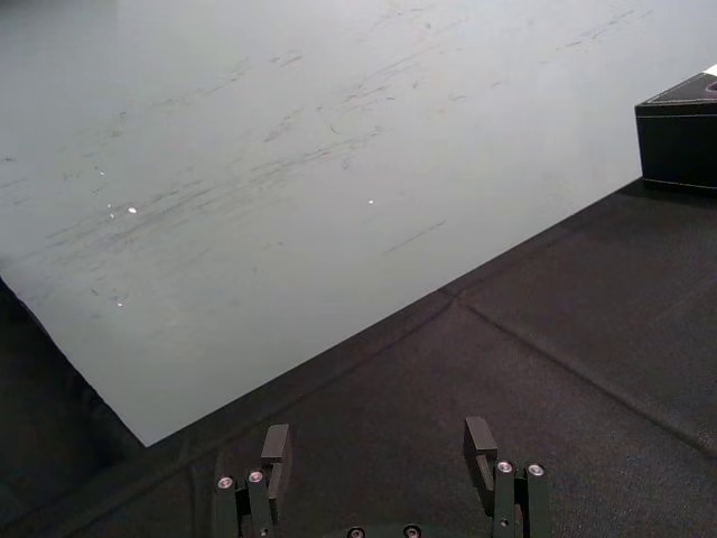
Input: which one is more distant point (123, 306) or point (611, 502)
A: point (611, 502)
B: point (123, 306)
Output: B: point (123, 306)
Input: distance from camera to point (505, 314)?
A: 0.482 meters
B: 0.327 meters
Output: A: 0.482 meters
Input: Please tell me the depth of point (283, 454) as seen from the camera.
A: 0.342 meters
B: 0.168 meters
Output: B: 0.168 meters
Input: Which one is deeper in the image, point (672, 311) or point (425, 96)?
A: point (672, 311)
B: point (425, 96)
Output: B: point (425, 96)
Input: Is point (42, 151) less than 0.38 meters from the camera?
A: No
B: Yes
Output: A: No
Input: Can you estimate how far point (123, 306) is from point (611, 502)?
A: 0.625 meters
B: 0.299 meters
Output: A: 0.625 meters
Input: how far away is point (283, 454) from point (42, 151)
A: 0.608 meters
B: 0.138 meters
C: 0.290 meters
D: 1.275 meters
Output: A: 0.608 meters
